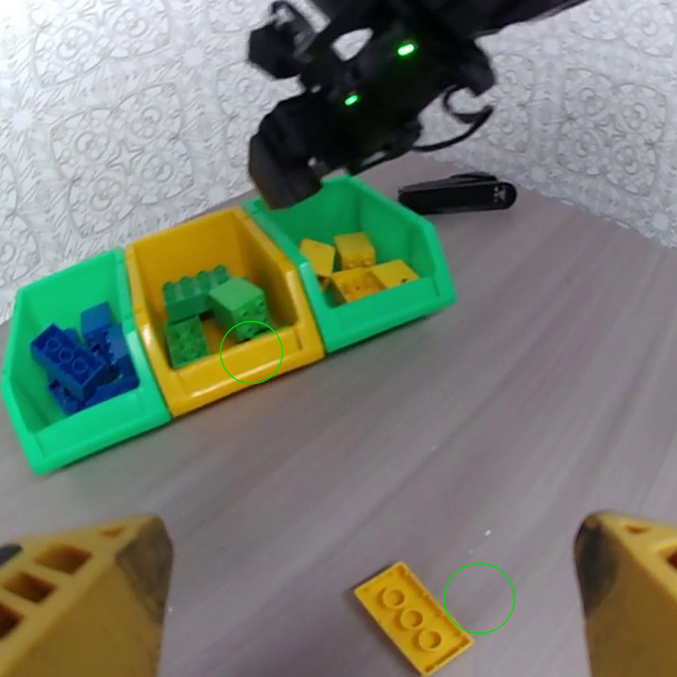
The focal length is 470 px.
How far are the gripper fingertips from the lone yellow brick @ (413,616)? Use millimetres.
Approximately 160 millimetres.
